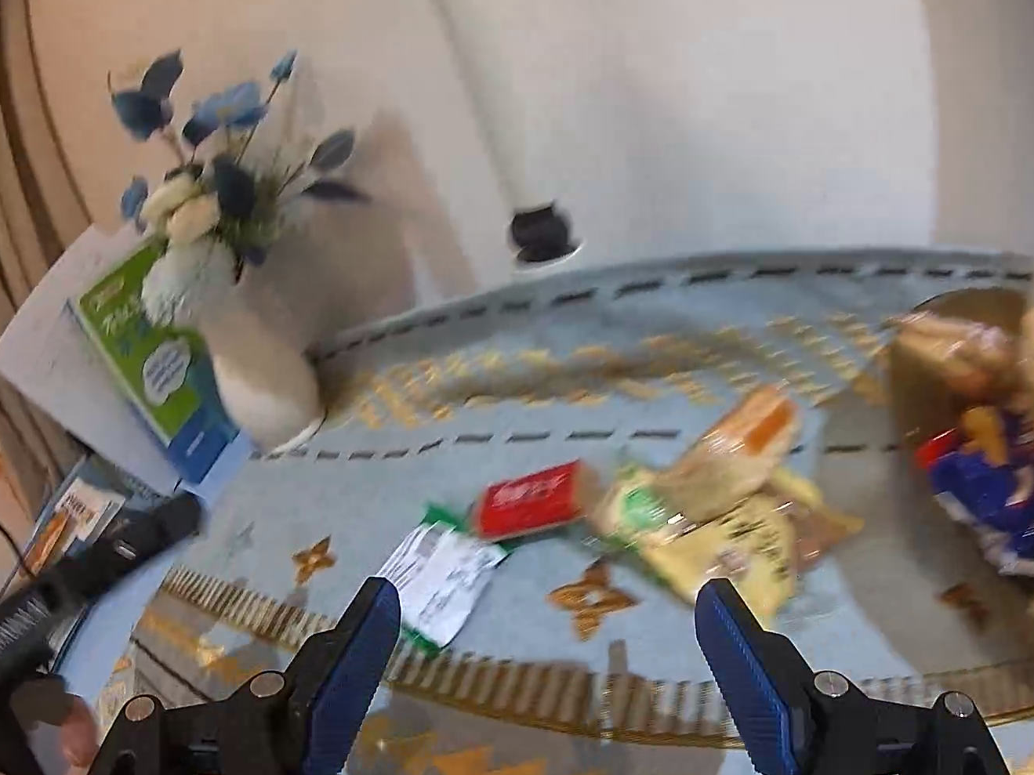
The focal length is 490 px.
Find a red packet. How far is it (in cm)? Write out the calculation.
Location: (531, 508)
Edge pixels: (470, 520), (598, 485)
Size in pixels = sqrt((598 - 470)^2 + (520 - 485)^2) = 133 px
Real size: about 6.7 cm
Depth = focal length * real size / size in pixels = 490 * 6.7 / 133 = 24.7 cm
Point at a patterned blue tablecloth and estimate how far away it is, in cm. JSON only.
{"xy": [538, 689], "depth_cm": 20.0}
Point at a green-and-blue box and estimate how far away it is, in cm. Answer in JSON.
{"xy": [146, 352], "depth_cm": 36.6}
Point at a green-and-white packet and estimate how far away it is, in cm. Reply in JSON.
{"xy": [444, 579], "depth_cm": 23.8}
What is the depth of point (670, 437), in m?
0.26
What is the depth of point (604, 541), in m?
0.24
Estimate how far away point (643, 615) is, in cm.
21.1
